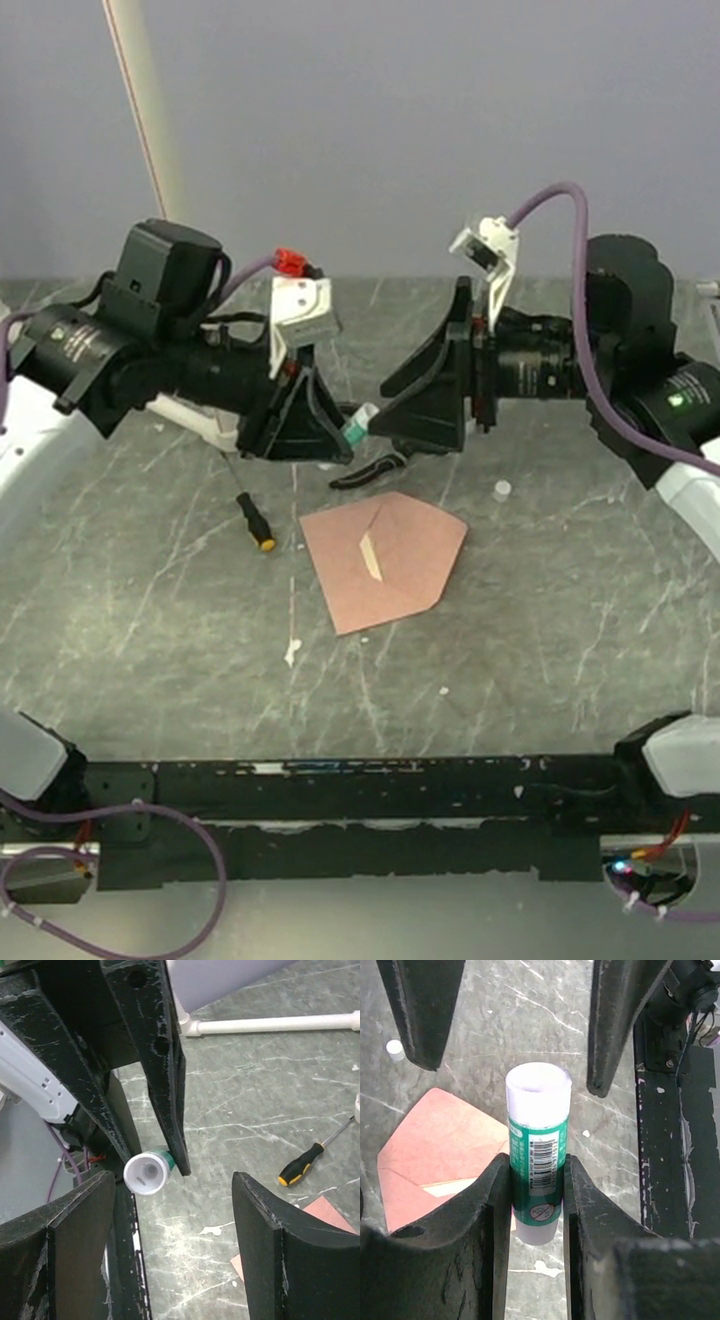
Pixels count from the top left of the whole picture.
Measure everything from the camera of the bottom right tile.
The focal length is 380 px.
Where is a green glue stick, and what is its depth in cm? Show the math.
Location: (538, 1136)
Endpoints: (509, 1153), (566, 1153)
Apparent size = 566 - 509 = 57 px
Actual size ≈ 1.8 cm
Distance = focal length * actual size / apparent size = 380 * 1.8 / 57 = 12.0 cm
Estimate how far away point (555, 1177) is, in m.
0.114
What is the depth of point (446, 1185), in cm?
45.2
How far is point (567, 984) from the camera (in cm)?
57.4
